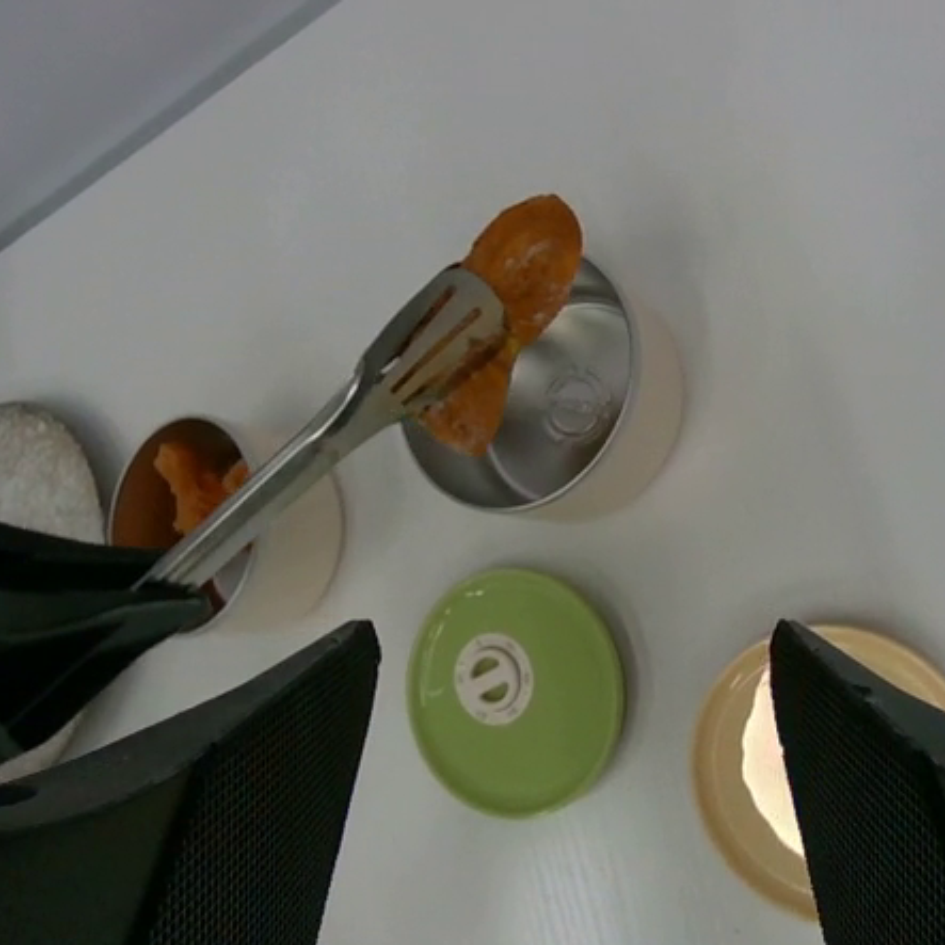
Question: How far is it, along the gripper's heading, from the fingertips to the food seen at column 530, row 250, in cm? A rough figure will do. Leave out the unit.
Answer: 18

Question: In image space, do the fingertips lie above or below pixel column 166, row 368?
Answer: Below

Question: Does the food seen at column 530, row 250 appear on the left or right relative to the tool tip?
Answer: left

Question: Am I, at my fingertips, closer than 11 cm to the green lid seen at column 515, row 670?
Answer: No

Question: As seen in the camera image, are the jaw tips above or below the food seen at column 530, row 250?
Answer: Below

